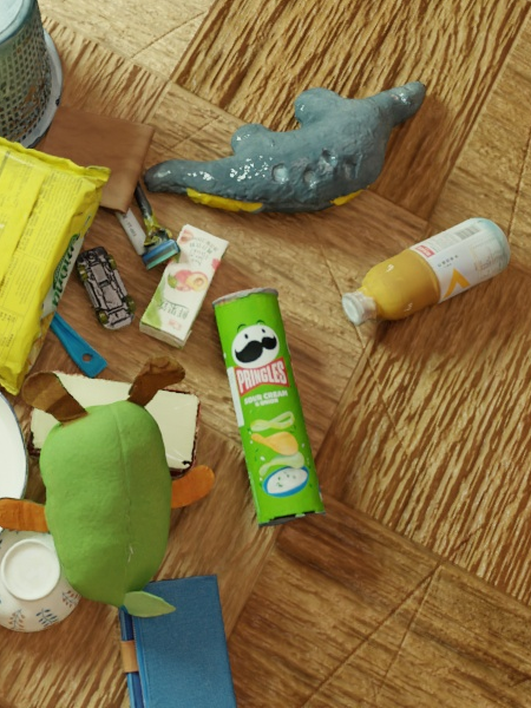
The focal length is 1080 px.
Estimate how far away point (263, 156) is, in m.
1.147
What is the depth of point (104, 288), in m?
1.125
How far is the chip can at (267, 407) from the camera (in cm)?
110.9
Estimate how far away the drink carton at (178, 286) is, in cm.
114.8
